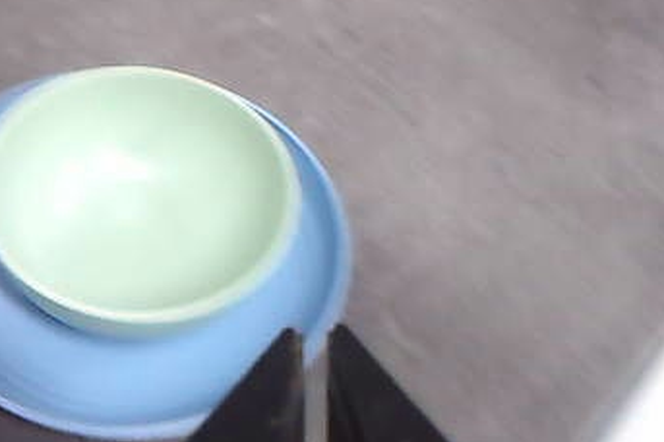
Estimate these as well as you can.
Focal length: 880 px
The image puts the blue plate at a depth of 36.9 cm.
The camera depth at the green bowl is 42.9 cm.
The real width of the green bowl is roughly 13.2 cm.
